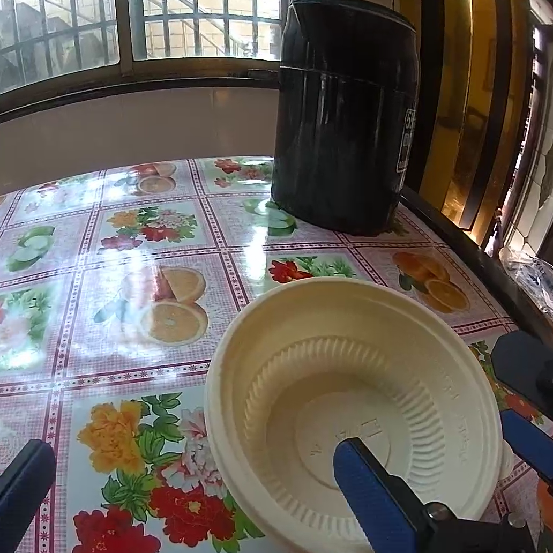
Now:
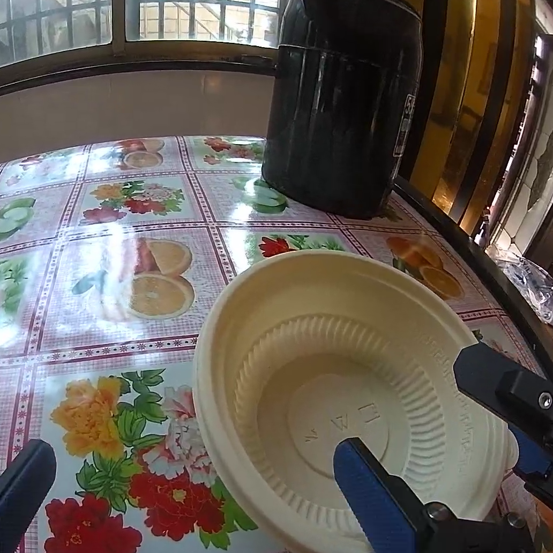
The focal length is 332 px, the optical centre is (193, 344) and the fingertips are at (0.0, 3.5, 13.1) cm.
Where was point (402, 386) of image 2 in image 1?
[404, 401]
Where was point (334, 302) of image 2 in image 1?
[339, 325]
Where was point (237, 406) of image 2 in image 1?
[246, 424]
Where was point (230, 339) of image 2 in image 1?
[239, 363]
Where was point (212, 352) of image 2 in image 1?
[222, 375]
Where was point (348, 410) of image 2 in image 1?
[352, 426]
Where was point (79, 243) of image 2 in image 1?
[99, 272]
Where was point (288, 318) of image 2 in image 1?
[294, 341]
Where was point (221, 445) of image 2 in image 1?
[227, 459]
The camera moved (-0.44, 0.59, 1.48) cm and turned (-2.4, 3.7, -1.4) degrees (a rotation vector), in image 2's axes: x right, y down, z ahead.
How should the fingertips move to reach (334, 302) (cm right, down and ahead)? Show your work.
In image 1: (339, 325)
Lens distortion: small
With the camera's turn undone = (339, 325) rotated by (2.4, -3.7, 1.4) degrees = (315, 315)
Shift in x = 315 - 334 = -19 px
Pixels from centre = 315 - 193 = 122 px
Depth = (focal length · move right - pixels from centre · move ahead) / shift = (332 · (-0.44) - 122 · 1.48) / (-19) = (-146.08 - 180.56) / (-19) = -326.64 / (-19) = 17.2 cm
Right of the camera ≈ 7.9 cm
Down from the camera ≈ -2.3 cm
From the fingertips = (right, down, depth) - fingertips = (7.9, -2.3, 17.2) - (0.0, 3.5, 13.1) = (7.9, -5.8, 4.1) cm
Is that point where the fingertips would close? no
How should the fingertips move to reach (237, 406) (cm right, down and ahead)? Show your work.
In image 1: (246, 424)
Lens distortion: too large to triangulate
Estimated depth ≈ 14.1 cm
Right of the camera = (x - centre x) · depth / focal length = (237 - 193) · 14.1 / 332 = 1.9 cm
Down from the camera = (y - centre y) · depth / focal length = (406 - 344) · 14.1 / 332 = 2.6 cm
From the fingertips = (right, down, depth) - fingertips = (1.9, 2.6, 14.1) - (0.0, 3.5, 13.1) = (1.9, -0.9, 1.0) cm
Is that point where the fingertips would close? maybe
